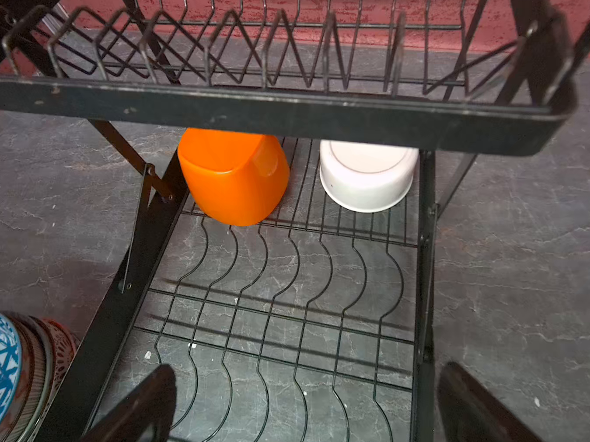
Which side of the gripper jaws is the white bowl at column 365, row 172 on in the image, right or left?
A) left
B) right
B
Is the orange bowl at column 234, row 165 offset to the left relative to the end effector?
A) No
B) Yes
B
